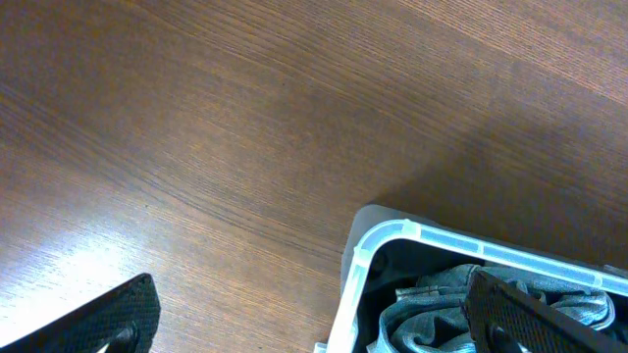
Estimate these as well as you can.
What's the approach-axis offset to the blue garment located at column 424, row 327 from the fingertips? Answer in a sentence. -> Measured along the approach axis, the fingertips are short of the blue garment located at column 424, row 327 by 0.067 m.
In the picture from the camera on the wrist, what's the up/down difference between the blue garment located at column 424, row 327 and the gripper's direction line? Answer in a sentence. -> Relative to where the jaws point in the wrist view, the blue garment located at column 424, row 327 is 0.101 m down.
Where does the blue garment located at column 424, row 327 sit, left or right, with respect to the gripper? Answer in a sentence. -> In this image, the blue garment located at column 424, row 327 sits on the gripper's right.
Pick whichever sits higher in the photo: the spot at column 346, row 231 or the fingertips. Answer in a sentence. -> The spot at column 346, row 231 is higher in the photo.
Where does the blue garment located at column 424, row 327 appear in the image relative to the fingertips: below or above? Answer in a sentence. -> The blue garment located at column 424, row 327 appears below the fingertips in the image.
